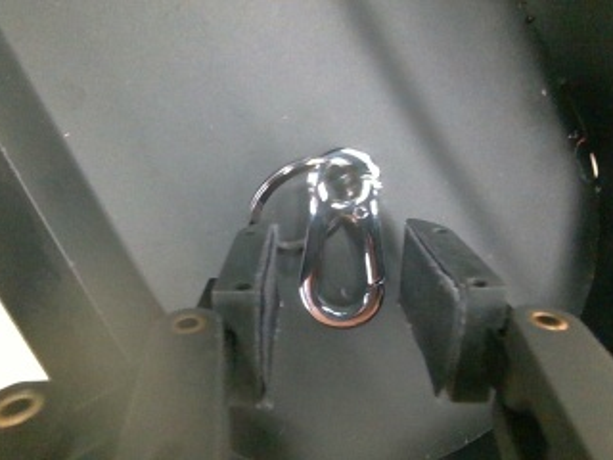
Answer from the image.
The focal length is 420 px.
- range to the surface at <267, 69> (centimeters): 11.8
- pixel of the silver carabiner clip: <340, 252>
